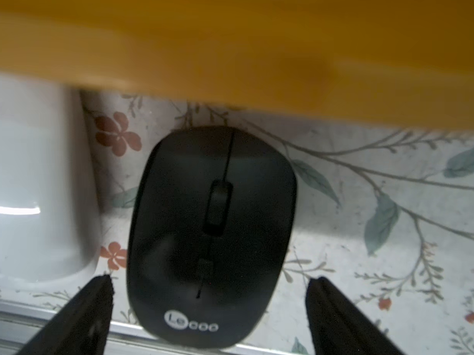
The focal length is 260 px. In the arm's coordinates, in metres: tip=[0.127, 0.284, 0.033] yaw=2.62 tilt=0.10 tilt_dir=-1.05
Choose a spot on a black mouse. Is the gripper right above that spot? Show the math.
Black mouse: at (214, 209)
Going straight down, the gripper lands at: (213, 290)
Offset right in the picture ~ 0.000 m
Offset up in the picture ~ 0.029 m
Picture right, in the arm's axes = (cos(yaw), sin(yaw)) = (cos(2.62), sin(2.62)) = (-0.867, 0.498)
Picture up, in the arm's axes = (-sin(yaw), cos(yaw)) = (-0.498, -0.867)
Move = offset right * picture right + offset up * picture up = 0.000 * (-0.867, 0.498) + 0.029 * (-0.498, -0.867) = (-0.014, -0.025) m
New position = tip + move = (0.127, 0.284) + (-0.014, -0.025) = (0.113, 0.259) m
Length of the move = sqrt((-0.014)**2 + (-0.025)**2) = 0.029 m
Lined up (within 0.02 m)? 0.029 >= 0.02, so no
